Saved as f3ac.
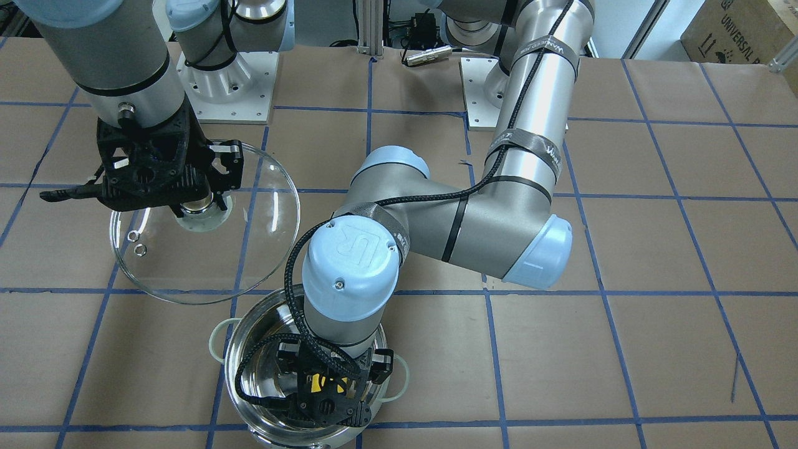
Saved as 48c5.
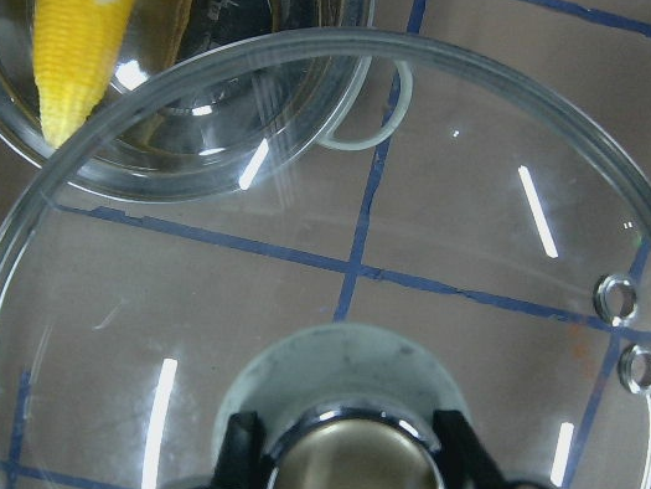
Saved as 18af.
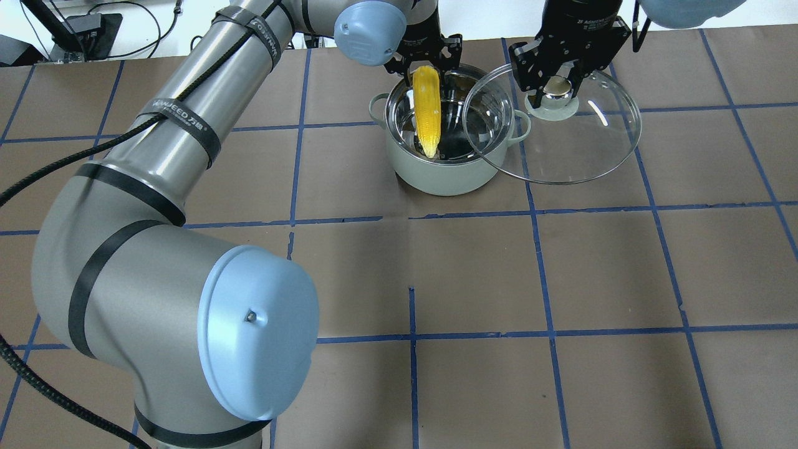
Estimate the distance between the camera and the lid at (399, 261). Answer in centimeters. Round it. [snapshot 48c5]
Around 48 centimeters
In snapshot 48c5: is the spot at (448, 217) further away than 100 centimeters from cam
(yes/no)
No
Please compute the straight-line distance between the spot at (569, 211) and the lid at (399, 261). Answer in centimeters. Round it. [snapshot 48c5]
Around 14 centimeters
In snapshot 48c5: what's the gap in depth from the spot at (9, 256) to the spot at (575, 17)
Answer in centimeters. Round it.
Around 28 centimeters
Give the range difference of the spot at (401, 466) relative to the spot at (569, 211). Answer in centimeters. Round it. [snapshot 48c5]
Around -33 centimeters
